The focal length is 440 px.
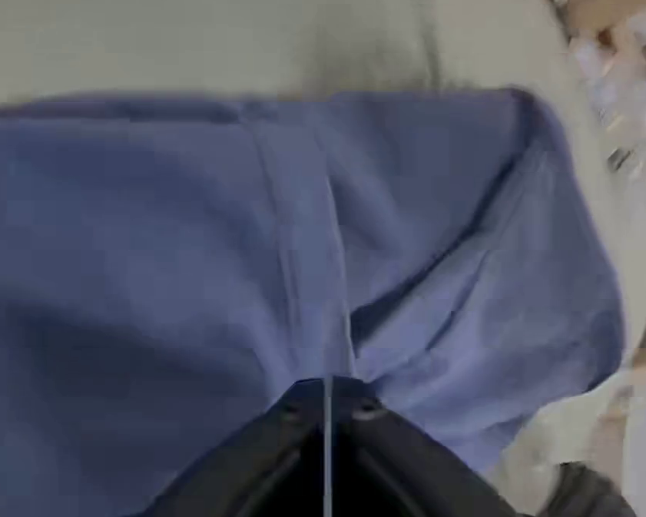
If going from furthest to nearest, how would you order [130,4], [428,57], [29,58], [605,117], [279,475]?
1. [605,117]
2. [428,57]
3. [130,4]
4. [29,58]
5. [279,475]

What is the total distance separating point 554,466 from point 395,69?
0.290 m

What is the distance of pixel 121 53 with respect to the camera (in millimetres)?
112

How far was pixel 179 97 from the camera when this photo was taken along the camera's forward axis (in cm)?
12.3

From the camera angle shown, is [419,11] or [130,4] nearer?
[130,4]

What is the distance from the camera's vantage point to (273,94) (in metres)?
0.148

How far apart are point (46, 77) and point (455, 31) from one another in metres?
0.260

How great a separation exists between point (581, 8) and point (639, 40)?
2.574 feet

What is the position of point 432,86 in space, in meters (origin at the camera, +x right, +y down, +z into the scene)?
(0.061, -0.094, 0.224)

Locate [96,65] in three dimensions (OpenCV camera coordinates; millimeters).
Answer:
(-66, -54, 107)

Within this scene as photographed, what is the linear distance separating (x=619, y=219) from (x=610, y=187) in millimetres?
46

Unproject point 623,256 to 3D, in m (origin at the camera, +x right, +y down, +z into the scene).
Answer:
(0.395, 0.008, 0.490)

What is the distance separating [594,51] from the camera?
0.551m

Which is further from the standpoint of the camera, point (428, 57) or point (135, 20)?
point (428, 57)

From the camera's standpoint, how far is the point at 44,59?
9.7 centimetres

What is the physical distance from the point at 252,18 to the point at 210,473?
0.492 feet

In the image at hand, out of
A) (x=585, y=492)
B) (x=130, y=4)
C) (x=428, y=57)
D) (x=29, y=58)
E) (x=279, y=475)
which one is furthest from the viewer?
(x=585, y=492)

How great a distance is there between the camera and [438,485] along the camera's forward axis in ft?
0.222

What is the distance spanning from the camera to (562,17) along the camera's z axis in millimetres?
598

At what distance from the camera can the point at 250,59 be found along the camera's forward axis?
0.145 meters

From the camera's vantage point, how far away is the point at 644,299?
0.534 meters

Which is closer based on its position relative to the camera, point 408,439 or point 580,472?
point 408,439

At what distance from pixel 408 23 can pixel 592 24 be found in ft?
3.130
